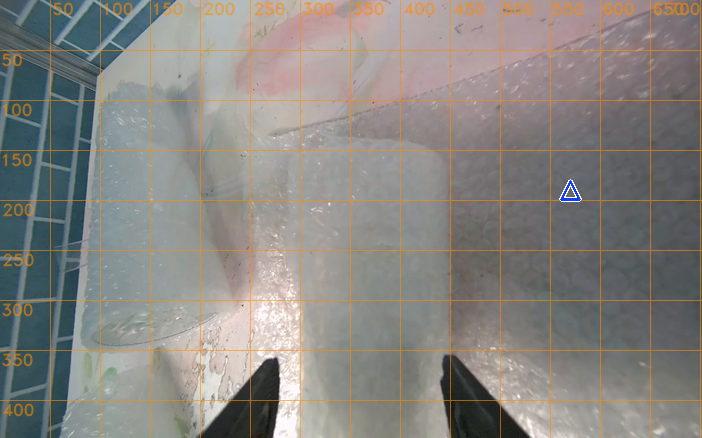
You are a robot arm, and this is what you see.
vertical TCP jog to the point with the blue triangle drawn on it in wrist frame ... Up: 4.6 centimeters.
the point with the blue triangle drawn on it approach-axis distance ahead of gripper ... 6.4 centimeters.
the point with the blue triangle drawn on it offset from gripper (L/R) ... Right: 11.5 centimeters.
